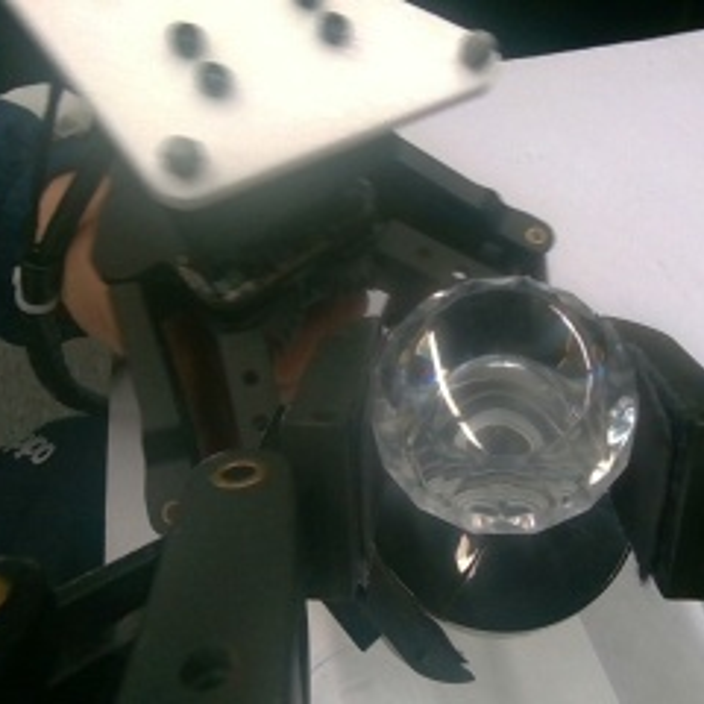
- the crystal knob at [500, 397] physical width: 3.5 centimeters.
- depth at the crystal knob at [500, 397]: 8.7 centimeters.
